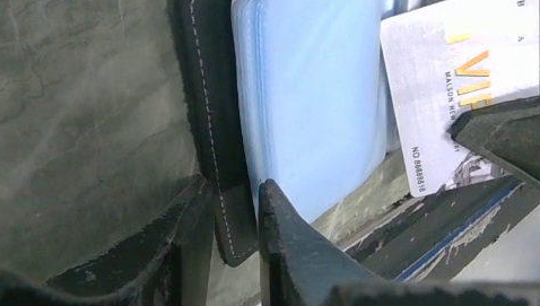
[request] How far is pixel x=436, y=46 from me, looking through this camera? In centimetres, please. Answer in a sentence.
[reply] The depth of pixel x=436, y=46 is 16.9cm.
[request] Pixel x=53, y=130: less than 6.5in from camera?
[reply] Yep
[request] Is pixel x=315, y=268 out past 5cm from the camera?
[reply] Yep
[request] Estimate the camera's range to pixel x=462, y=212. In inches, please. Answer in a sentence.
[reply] Measured from the camera, pixel x=462, y=212 is 12.6in away.
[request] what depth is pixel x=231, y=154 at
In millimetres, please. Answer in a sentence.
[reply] Pixel x=231, y=154 lies at roughly 145mm from the camera.
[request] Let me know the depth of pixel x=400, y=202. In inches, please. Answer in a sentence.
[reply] The camera is separated from pixel x=400, y=202 by 10.1in.
